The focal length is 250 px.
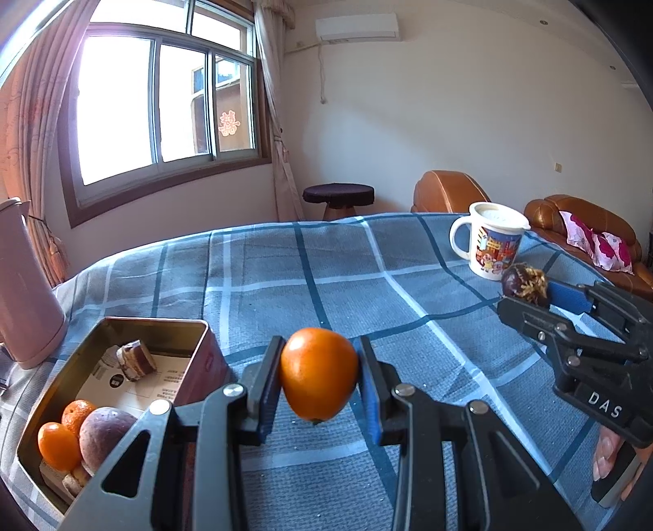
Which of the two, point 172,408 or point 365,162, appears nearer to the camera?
point 172,408

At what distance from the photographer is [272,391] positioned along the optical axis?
3.28 inches

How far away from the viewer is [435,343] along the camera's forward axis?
0.215 metres

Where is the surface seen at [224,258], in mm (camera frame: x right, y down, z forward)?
(-129, -29, 323)

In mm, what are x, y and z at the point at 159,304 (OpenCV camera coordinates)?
(-205, 31, 271)

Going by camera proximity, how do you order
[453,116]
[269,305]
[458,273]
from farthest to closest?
[453,116]
[458,273]
[269,305]

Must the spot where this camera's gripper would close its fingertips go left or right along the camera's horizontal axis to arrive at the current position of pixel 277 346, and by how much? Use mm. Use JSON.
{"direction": "left", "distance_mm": 18}

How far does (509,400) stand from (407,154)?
2.390 m

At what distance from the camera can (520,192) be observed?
181.3cm

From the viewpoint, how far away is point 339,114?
2025mm

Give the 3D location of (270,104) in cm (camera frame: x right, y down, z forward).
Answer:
(-43.6, -157.6, 181.5)

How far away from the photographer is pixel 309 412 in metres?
0.089

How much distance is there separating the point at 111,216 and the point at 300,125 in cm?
198.9

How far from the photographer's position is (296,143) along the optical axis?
7.427 feet

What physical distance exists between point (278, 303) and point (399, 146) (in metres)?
2.311

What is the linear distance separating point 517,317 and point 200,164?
1.777 meters

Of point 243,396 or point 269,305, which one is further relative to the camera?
point 269,305

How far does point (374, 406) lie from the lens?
73 mm

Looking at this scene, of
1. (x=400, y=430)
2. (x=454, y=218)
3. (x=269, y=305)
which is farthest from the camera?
(x=454, y=218)

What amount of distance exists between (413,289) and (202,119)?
1.815 m

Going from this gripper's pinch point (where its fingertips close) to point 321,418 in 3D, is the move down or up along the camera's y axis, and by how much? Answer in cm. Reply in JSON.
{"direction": "down", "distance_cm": 2.1}

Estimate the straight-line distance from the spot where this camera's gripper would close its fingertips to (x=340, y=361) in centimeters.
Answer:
3.9

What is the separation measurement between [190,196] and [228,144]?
71.6cm

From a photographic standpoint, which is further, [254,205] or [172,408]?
[254,205]

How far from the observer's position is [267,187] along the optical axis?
2.142 meters

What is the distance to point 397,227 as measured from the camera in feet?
1.221

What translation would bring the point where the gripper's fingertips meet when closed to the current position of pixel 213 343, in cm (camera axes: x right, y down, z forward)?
(-8.6, 1.7, 5.5)
